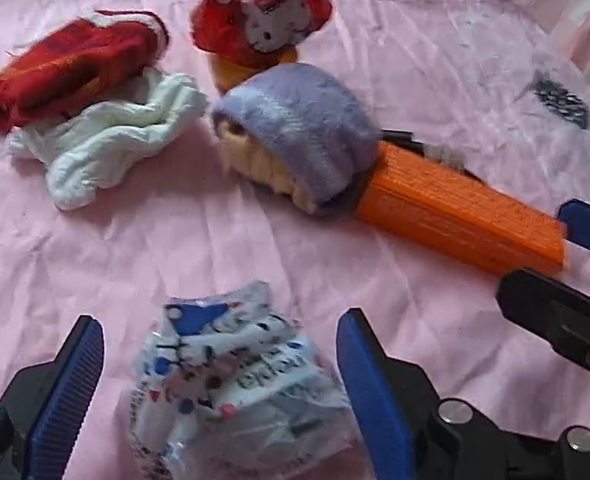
lens-to-point at [505, 208] distance: 0.174 m
nearer of the purple cloth located at [297, 139] and the point at [91, 328]: The point at [91, 328]
estimated 3D distance, the orange box located at [463, 214] to the point at [76, 312]: 0.141 m
depth of the point at [216, 278]: 0.155 m
